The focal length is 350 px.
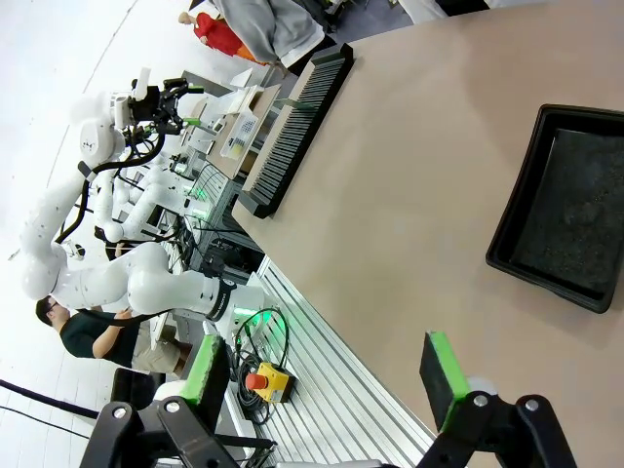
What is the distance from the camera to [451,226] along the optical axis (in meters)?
0.400

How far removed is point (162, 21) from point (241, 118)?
332.9cm

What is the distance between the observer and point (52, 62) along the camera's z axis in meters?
3.433

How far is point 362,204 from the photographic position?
1.855ft

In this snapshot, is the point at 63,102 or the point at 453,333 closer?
the point at 453,333

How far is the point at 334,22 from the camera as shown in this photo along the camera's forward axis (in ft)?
11.349

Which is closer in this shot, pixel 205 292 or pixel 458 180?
pixel 458 180

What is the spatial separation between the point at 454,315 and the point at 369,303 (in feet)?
0.458

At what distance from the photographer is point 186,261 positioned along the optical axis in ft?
6.619

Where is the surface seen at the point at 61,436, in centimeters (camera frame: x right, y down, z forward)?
(-209.2, 162.6, 205.1)

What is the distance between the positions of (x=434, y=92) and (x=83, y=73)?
509.5 centimetres

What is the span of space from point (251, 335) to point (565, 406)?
872 mm

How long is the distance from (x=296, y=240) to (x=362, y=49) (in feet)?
1.664

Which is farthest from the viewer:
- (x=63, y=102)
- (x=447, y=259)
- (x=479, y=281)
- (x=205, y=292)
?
(x=63, y=102)

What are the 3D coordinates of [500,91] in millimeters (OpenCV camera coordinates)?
(251, -201, 394)

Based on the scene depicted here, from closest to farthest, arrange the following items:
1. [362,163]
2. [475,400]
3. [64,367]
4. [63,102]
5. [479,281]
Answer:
[475,400]
[479,281]
[362,163]
[64,367]
[63,102]

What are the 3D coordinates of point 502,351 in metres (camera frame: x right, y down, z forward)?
(0.181, 0.105, 0.291)

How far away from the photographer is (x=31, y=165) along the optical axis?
3.828 meters

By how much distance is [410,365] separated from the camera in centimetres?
37.5

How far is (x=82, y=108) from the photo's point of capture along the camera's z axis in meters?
0.663

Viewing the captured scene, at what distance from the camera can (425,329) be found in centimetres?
37.9

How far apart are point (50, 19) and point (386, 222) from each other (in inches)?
217.35

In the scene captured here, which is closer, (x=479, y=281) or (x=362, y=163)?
(x=479, y=281)
